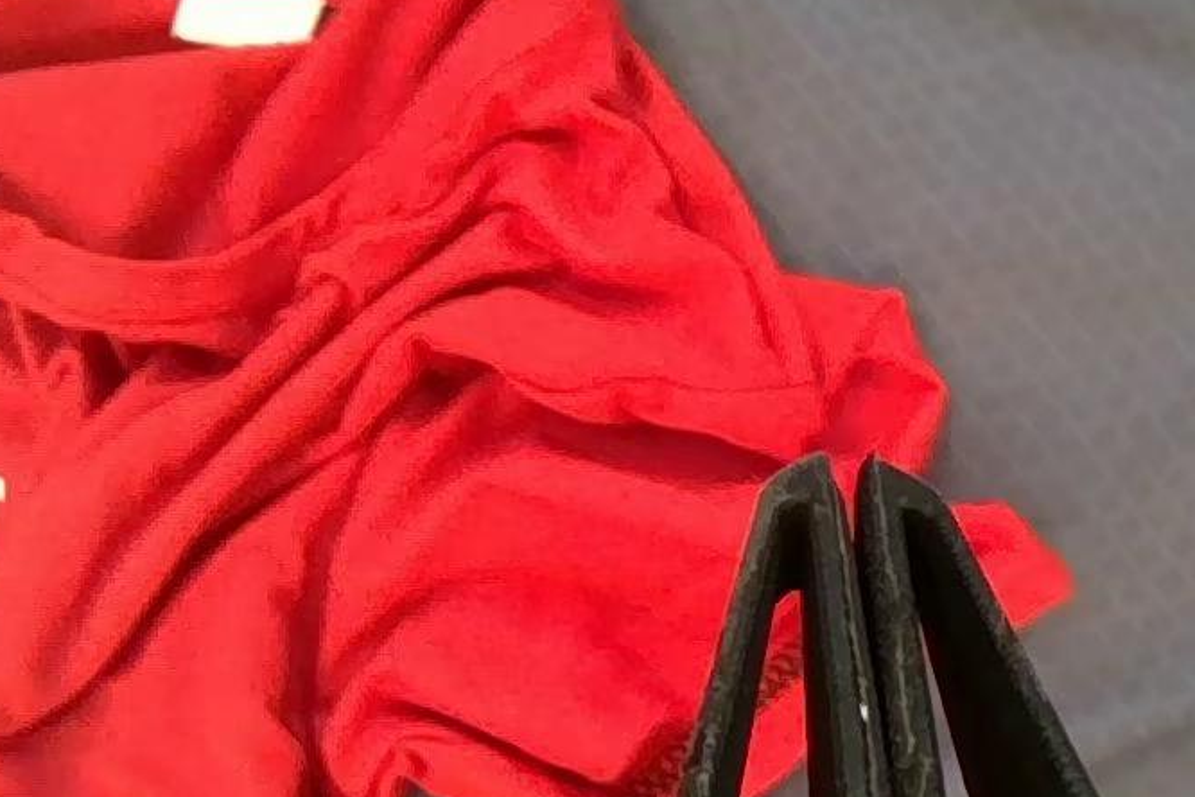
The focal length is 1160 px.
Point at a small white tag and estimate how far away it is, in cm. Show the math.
Pixel: (226, 18)
Opposite edges: (174, 17), (320, 17)
Span in the image = 320 - 174 = 146 px
Physical span: about 3.2 cm
Depth = focal length * physical span / span in the image = 1160 * 3.2 / 146 = 25.4 cm
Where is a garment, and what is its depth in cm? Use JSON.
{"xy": [212, 392], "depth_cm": 24.8}
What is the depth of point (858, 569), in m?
0.106
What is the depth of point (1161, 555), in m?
0.253
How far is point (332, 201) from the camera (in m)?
0.255
